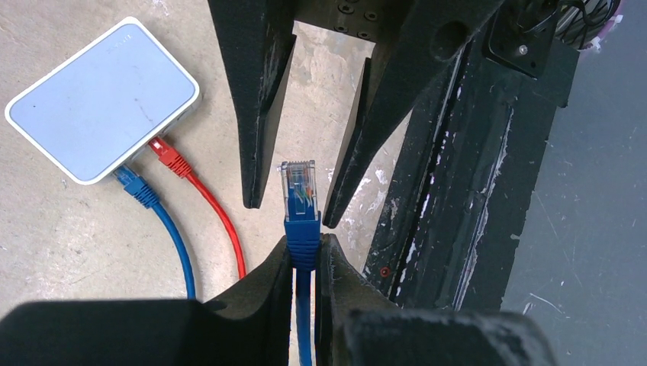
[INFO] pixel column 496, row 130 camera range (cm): 32.0
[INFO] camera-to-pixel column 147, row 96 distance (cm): 22.3
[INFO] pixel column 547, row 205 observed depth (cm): 33.5
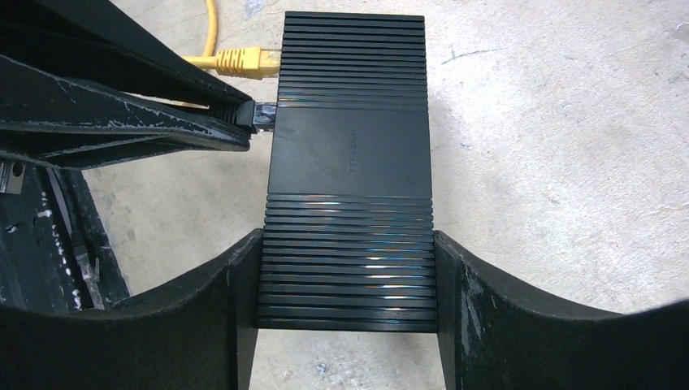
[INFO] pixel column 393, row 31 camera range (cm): 15.9
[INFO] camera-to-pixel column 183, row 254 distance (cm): 23.7
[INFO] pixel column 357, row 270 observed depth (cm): 13.0
